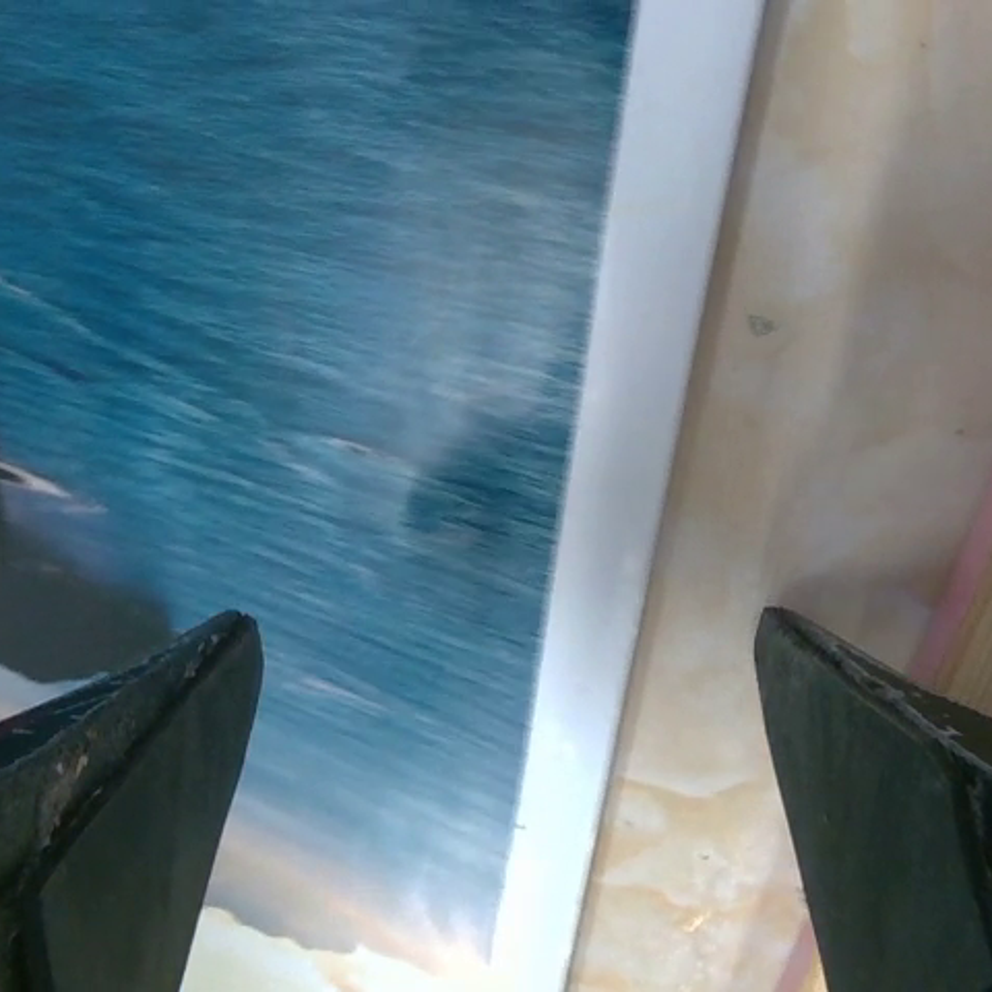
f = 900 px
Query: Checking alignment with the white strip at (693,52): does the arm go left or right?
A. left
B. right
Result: B.
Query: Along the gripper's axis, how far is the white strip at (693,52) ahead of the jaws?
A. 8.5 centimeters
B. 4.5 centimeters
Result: B.
